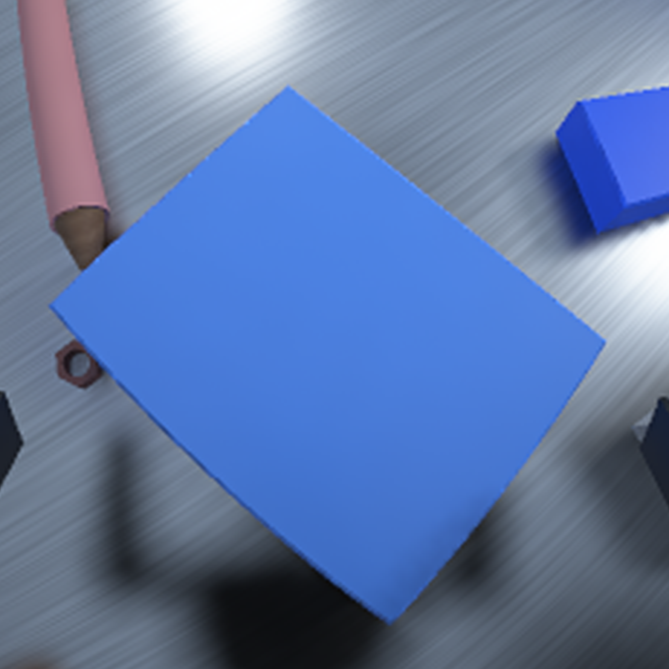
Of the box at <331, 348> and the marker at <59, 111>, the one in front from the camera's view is the box.
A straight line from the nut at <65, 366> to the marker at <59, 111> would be 6.1 centimetres long.
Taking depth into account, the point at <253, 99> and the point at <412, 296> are 7.6 centimetres apart.
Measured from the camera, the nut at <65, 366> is 13.3 centimetres away.
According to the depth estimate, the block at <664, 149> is 14.0 centimetres from the camera.
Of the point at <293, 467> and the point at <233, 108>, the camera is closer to the point at <293, 467>.
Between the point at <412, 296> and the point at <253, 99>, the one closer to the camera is the point at <412, 296>.
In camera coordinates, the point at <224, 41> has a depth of 15.7 centimetres.
